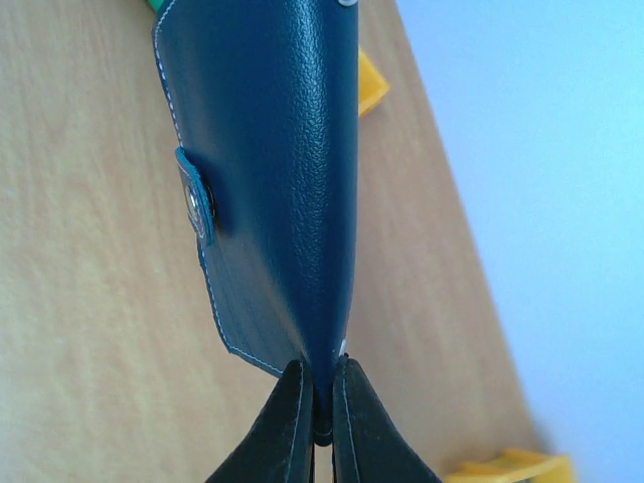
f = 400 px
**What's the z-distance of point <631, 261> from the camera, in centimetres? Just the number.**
48.3

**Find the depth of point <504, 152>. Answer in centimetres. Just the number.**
59.5

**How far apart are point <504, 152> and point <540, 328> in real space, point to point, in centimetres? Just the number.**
27.0

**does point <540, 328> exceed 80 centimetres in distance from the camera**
No.

